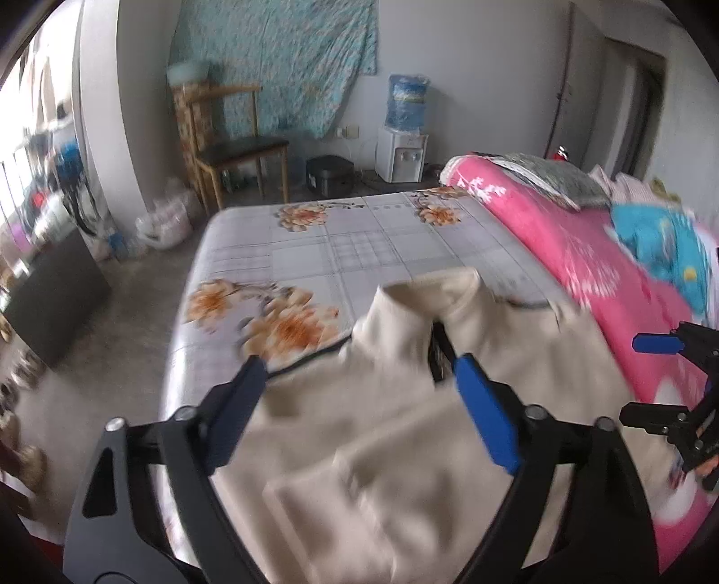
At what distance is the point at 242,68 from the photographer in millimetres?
1193

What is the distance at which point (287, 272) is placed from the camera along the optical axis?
1.304 feet

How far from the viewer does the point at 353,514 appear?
162mm

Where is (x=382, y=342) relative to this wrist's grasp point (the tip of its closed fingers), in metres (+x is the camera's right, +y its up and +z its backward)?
(0.022, -0.023, -0.151)

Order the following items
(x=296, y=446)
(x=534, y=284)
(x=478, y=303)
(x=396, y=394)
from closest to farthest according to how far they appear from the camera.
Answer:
(x=296, y=446) < (x=396, y=394) < (x=478, y=303) < (x=534, y=284)

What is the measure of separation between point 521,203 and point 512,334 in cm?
39.2

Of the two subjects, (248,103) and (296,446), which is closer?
(296,446)

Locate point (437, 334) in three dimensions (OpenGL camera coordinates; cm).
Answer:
(8.7, -5.4, -30.6)

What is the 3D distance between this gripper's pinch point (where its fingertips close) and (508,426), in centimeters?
7.9

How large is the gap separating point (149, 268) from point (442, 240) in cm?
132.2

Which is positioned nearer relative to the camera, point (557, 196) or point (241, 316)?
point (241, 316)

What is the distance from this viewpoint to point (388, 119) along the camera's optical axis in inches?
62.97

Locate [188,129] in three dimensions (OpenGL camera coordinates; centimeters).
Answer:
(-99.2, 90.1, -116.4)

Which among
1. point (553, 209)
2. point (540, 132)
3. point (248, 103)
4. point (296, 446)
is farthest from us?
point (540, 132)

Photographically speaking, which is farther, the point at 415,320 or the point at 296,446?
the point at 415,320

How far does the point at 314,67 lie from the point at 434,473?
1948 mm

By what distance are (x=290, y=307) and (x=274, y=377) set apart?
0.112 m

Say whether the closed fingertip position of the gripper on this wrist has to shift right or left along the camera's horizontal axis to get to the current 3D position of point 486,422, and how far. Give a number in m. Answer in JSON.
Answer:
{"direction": "right", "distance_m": 0.041}

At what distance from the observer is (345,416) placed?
23.6 centimetres

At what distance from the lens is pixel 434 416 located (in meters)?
0.231

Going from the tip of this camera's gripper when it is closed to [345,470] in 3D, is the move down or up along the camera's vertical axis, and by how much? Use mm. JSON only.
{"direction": "down", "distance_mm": 114}

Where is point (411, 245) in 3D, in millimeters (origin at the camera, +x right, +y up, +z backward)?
(85, 71, -466)

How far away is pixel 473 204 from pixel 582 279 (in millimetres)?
296

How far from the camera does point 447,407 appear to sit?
0.238m

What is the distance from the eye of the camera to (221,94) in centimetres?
103.1

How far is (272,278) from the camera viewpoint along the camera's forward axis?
38.7 centimetres

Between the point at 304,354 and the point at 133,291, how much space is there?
1.186 meters
